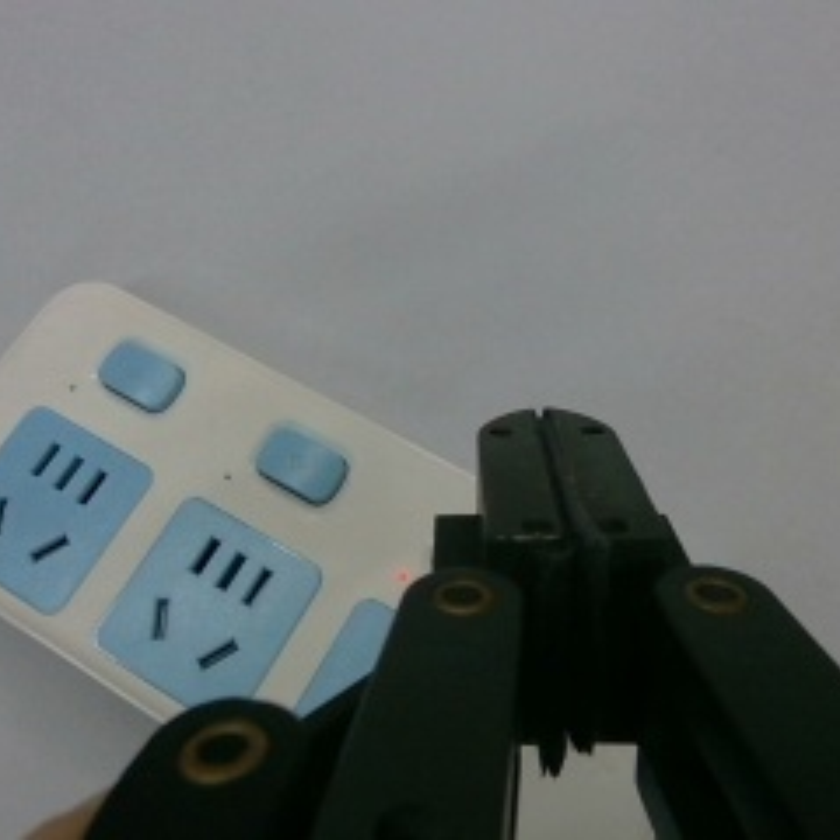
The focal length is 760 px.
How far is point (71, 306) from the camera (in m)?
0.17
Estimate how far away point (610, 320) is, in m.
0.20
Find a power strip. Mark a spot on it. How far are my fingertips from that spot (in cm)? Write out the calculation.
Where the fingertips would meet: pixel (544, 470), depth ≈ 11.4 cm
Power strip: pixel (162, 505), depth ≈ 15.4 cm
Forward = object depth - fingertip depth = 15.4 - 11.4 = 4.0 cm
Right of the fingertips ≈ -7.4 cm
Down from the fingertips ≈ 1.0 cm
Straight-line distance = √(forward² + right² + down²) = √(4.0² + (-7.4)² + 1.0²) = 8.5 cm
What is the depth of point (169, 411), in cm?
16.2
